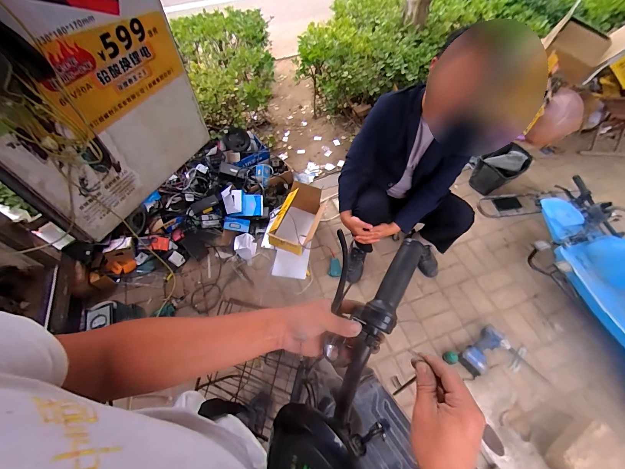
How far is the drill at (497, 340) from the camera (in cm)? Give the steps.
Edge pixels: (488, 324), (550, 384)
Actual span ≈ 36.5 cm
Span in pixels = √((550 − 488)² + (384 − 324)²) = 86 px
Focal length ≈ 280 px
Depth = focal length × actual span / span in pixels = 280 × 36.5 / 86 = 118.8 cm
